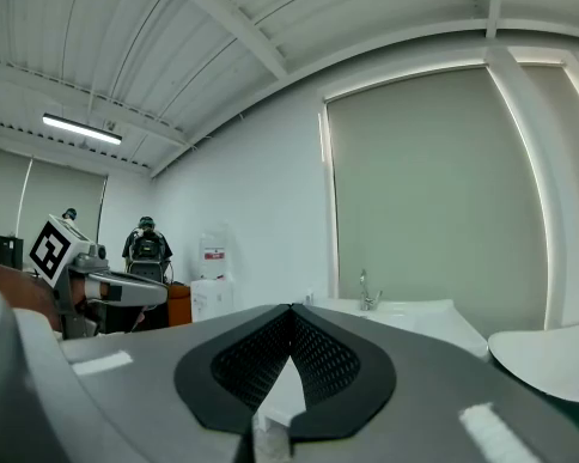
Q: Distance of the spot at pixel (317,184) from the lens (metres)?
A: 1.293 metres
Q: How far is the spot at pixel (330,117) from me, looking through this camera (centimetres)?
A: 143.2 centimetres
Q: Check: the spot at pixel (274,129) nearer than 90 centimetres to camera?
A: no
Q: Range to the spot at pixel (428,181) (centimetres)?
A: 99.4 centimetres
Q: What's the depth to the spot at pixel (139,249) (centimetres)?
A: 144.2 centimetres
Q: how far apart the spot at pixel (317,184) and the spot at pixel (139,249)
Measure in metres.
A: 1.720 metres
